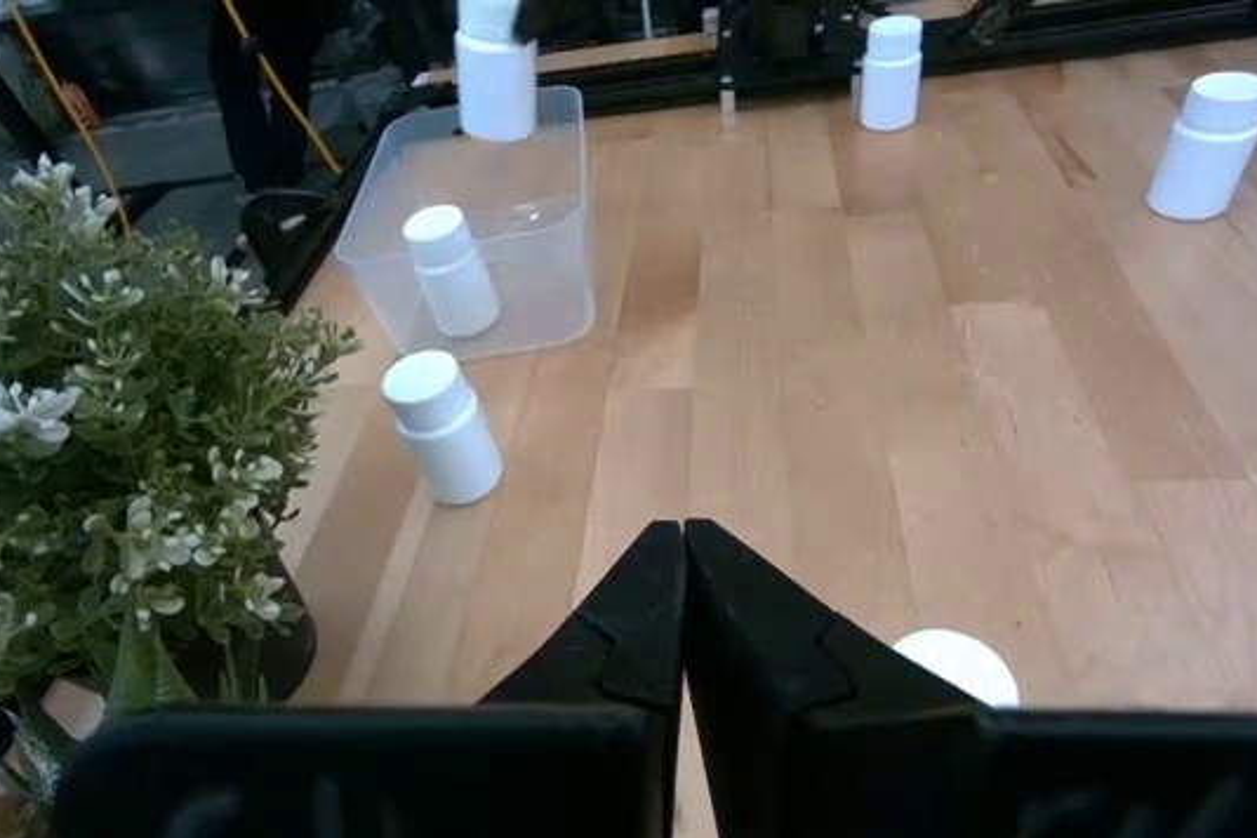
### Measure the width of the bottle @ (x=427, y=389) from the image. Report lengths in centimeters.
3.7 cm

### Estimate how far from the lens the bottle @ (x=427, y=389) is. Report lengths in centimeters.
33.9 cm

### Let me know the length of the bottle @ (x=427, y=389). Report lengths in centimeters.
7.8 cm

